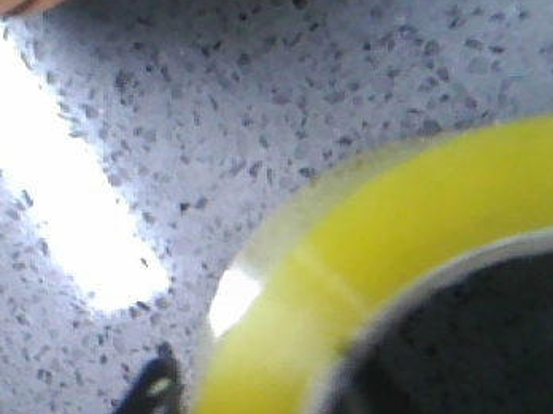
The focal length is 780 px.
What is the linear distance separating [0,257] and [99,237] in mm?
21

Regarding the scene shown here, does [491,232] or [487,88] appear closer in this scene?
[491,232]

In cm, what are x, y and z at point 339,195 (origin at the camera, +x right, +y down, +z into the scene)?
(0.9, -0.2, 10.7)

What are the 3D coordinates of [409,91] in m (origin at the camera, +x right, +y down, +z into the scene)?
(0.026, -0.023, 0.156)

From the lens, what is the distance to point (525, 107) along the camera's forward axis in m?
0.157

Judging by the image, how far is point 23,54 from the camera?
0.155 meters

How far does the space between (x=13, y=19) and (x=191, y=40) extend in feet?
0.118

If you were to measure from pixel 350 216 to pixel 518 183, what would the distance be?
0.023 meters

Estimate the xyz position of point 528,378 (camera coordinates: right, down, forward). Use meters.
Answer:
(0.050, 0.034, 0.159)

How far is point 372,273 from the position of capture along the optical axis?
10.4 cm

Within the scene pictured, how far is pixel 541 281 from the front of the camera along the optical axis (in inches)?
6.21

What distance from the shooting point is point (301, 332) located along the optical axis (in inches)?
4.08

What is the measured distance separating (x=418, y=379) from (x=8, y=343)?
0.274 ft

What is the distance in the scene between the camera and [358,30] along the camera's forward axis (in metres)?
0.156

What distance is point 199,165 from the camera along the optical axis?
0.513 feet

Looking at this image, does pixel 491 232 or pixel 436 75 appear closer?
pixel 491 232

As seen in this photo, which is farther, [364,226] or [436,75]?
[436,75]

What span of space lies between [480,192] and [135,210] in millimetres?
76

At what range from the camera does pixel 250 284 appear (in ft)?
0.349

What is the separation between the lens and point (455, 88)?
0.156 metres
